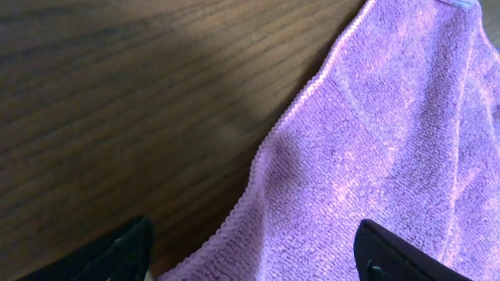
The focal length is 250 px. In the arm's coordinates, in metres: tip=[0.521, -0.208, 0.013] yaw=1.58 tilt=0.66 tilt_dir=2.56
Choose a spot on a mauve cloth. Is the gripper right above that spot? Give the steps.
Mauve cloth: at (379, 152)
Spot straight below the gripper: (237, 223)
Offset right in the picture ≈ 0.083 m
Offset up in the picture ≈ 0.032 m
Picture right, in the arm's axes = (cos(yaw), sin(yaw)) = (cos(1.58), sin(1.58)) = (-0.009, 1.000)
Picture up, in the arm's axes = (-sin(yaw), cos(yaw)) = (-1.000, -0.009)
Move = offset right · picture right + offset up · picture up = 0.083 · (-0.009, 1.000) + 0.032 · (-1.000, -0.009) = (-0.033, 0.083) m
Goal = tip + move = (0.521, -0.208) + (-0.033, 0.083) = (0.488, -0.125) m
Distance to move = √((-0.033)² + 0.083²) = 0.089 m
Lined up (within 0.02 m)? 0.089 ≥ 0.02, so no
